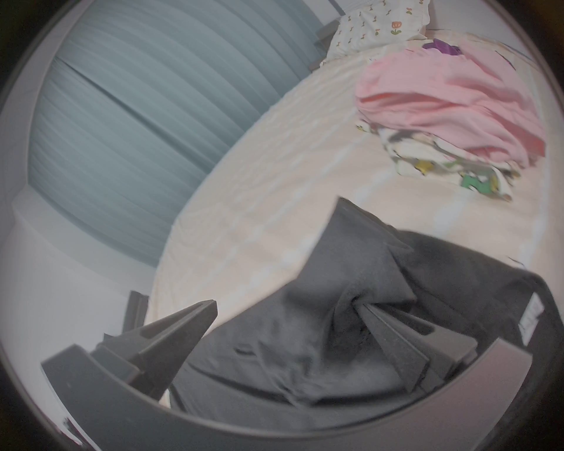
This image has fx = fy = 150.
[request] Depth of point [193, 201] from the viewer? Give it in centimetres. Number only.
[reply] 91.5
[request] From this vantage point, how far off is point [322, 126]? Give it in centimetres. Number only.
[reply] 27.3
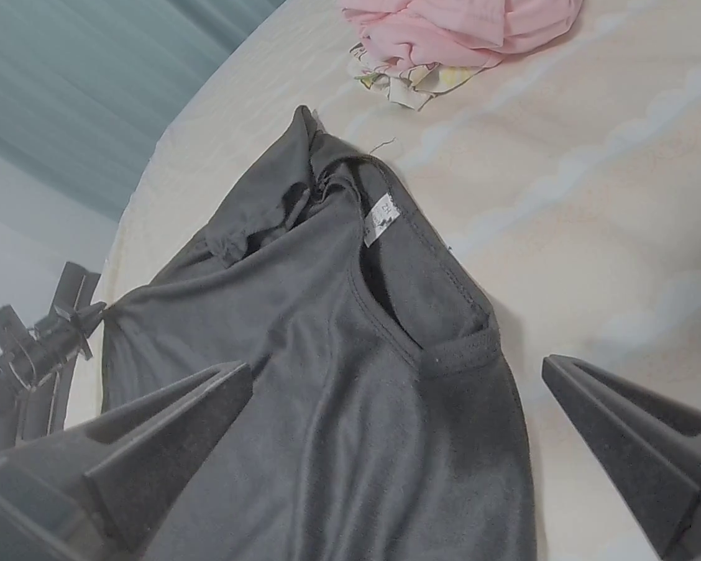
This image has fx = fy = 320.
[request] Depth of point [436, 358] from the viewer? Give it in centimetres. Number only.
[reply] 14.2
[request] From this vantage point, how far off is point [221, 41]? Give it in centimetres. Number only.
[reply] 121.3
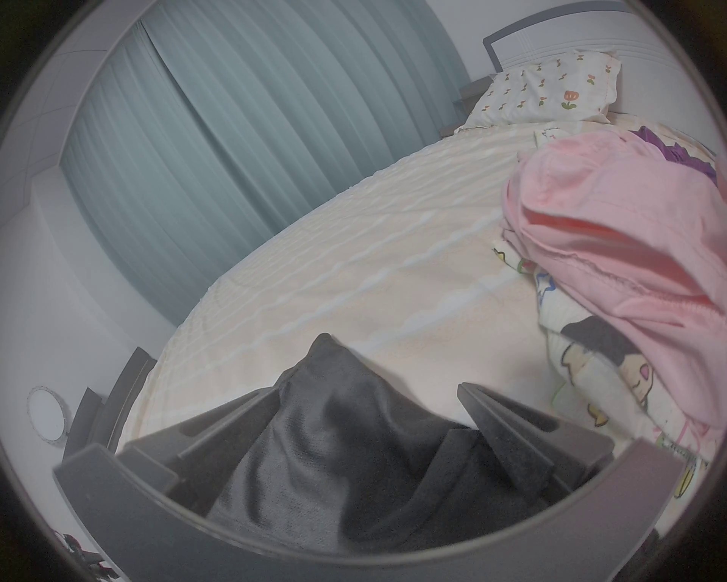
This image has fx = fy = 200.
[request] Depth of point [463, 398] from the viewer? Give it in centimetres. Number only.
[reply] 8.3
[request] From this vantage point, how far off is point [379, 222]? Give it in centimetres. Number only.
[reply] 31.8
